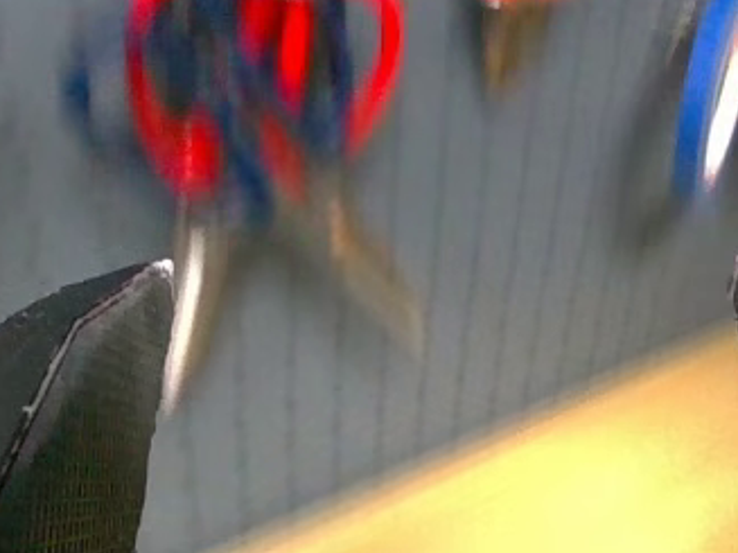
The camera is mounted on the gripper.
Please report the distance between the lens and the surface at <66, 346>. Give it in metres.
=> 0.075 metres
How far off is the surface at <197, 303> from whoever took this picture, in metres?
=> 0.336 metres
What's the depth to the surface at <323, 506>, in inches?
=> 17.7 inches
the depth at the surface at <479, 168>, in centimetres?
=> 39.2 centimetres
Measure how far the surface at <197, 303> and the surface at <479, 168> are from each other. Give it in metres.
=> 0.139 metres
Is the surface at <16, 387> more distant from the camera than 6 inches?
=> no
